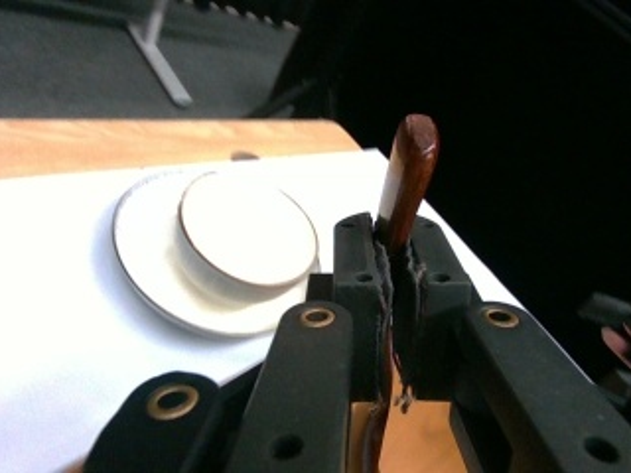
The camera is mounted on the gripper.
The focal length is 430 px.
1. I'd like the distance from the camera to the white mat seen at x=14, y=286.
0.285 metres
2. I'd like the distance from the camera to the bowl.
0.329 metres
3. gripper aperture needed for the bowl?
0.109 metres
